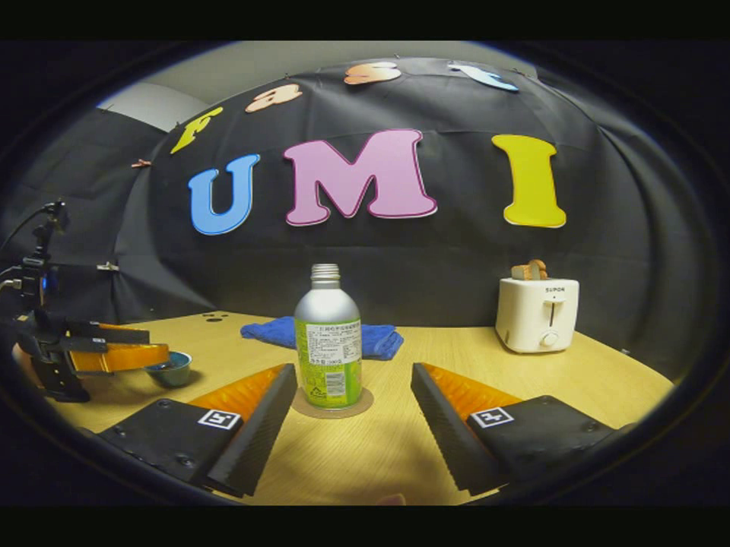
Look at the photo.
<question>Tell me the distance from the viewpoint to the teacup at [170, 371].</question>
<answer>Approximately 21.4 cm.</answer>
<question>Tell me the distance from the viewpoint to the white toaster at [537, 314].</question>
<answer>Approximately 33.5 cm.</answer>
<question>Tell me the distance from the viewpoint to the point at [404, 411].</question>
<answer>Approximately 23.9 cm.</answer>
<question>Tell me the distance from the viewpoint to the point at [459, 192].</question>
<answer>Approximately 50.2 cm.</answer>
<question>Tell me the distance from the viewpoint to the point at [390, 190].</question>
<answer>Approximately 53.5 cm.</answer>
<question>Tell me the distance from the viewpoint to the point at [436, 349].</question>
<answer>Approximately 44.6 cm.</answer>
